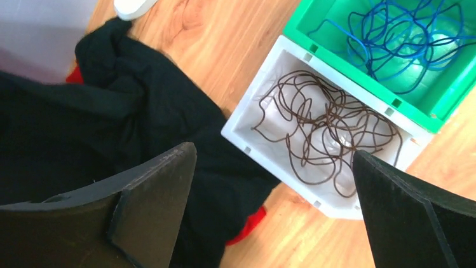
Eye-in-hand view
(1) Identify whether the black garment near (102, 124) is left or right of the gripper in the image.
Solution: Left
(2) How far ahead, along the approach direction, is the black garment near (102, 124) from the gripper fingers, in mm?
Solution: 138 mm
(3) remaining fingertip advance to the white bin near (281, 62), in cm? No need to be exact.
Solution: 15 cm
